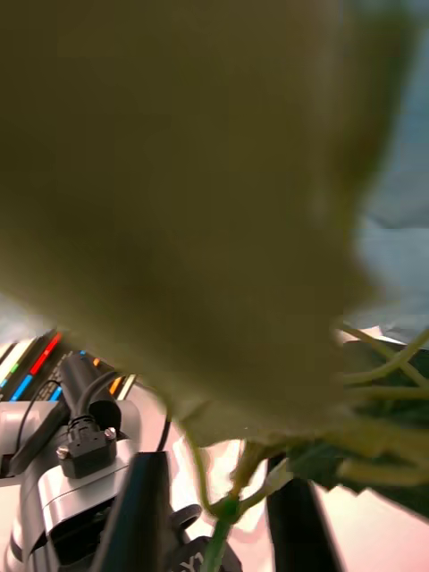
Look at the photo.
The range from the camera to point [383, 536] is 40 centimeters.
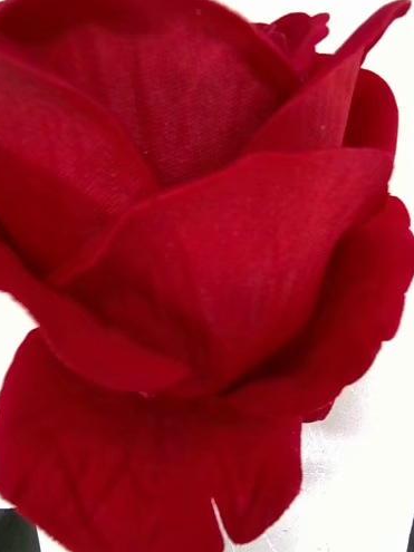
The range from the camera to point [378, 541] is 12 centimeters.
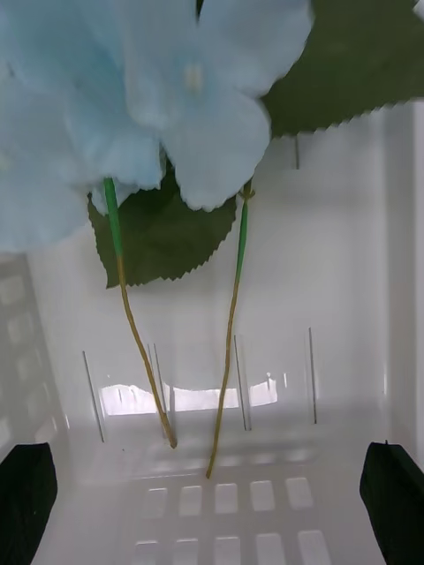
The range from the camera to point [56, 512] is 24 centimeters.
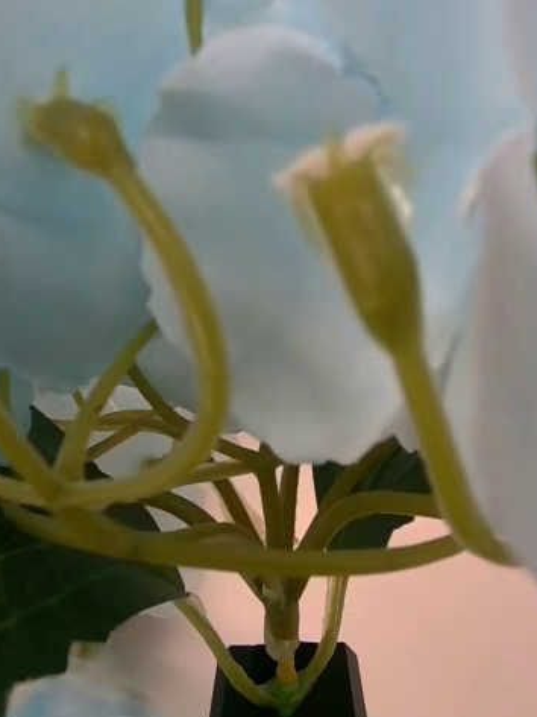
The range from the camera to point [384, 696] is 23 centimeters.
